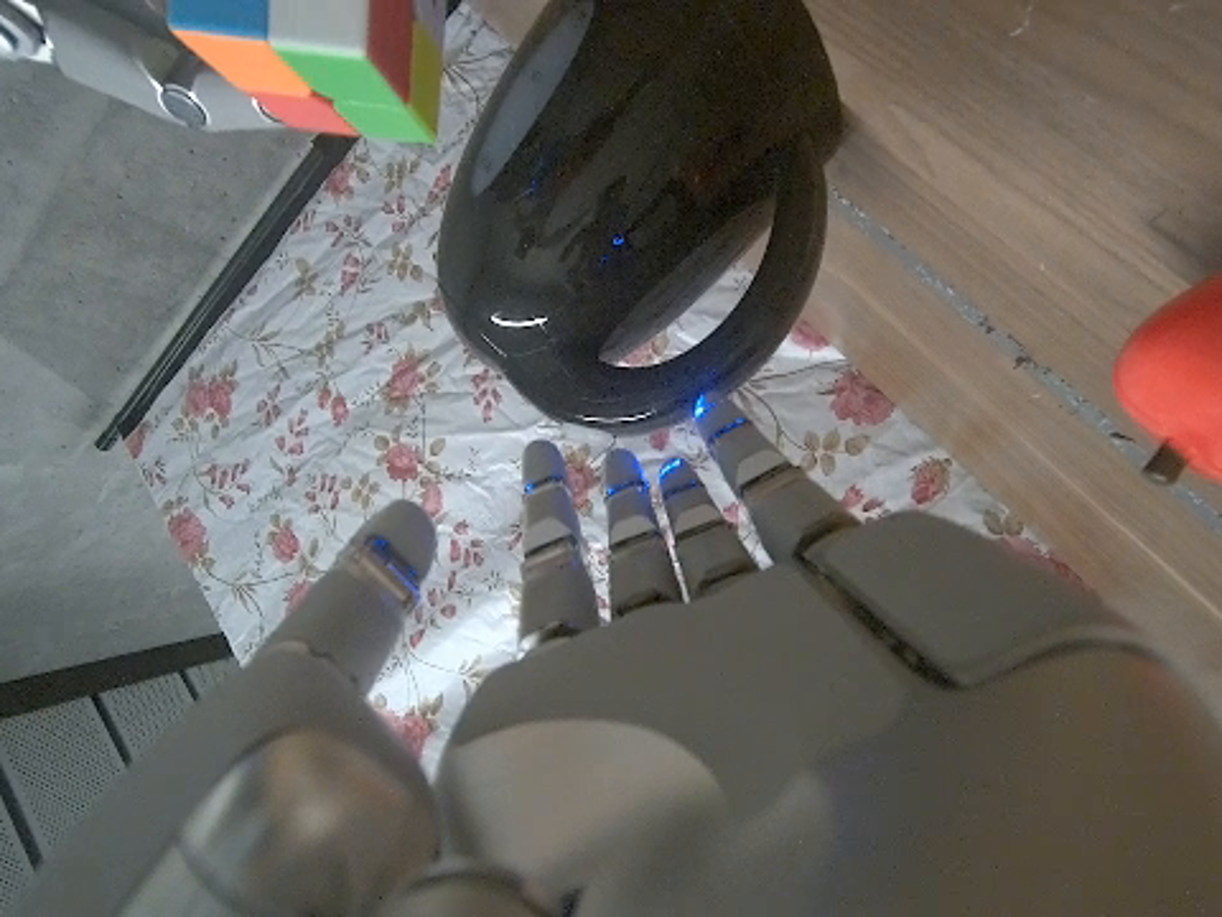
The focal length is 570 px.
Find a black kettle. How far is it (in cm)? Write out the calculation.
Location: (653, 141)
Edge pixels: (457, 176), (824, 234)
Apparent size = √((824 - 457)² + (234 - 176)²) = 372 px
Physical size ≈ 17.7 cm
Distance = focal length · physical size / apparent size = 570 · 17.7 / 372 = 27.1 cm
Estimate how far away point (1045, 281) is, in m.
0.251
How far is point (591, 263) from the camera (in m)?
0.283
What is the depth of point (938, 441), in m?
0.544
